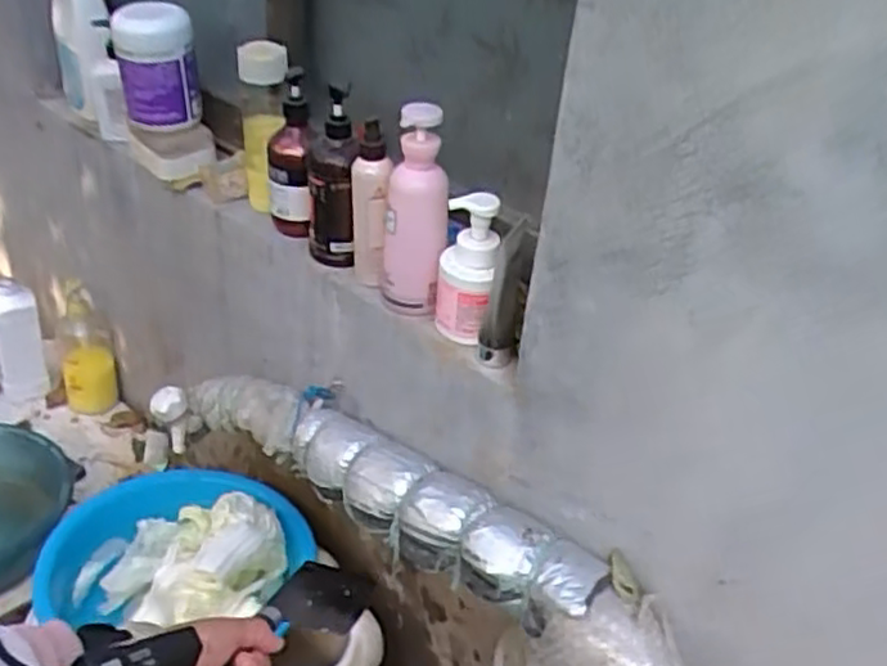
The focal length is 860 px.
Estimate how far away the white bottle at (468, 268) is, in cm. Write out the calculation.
Opposite edges: (480, 191), (455, 343)
Physical span ≈ 15.5 cm
Apparent span = sqrt((480 - 455)^2 + (343 - 191)^2) = 154 px
Depth = focal length * physical span / apparent span = 860 * 15.5 / 154 = 86.6 cm
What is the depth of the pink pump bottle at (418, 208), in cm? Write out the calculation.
Opposite edges: (423, 102), (410, 314)
Physical span ≈ 21.9 cm
Apparent span = sqrt((423 - 410)^2 + (314 - 102)^2) = 212 px
Depth = focal length * physical span / apparent span = 860 * 21.9 / 212 = 88.8 cm
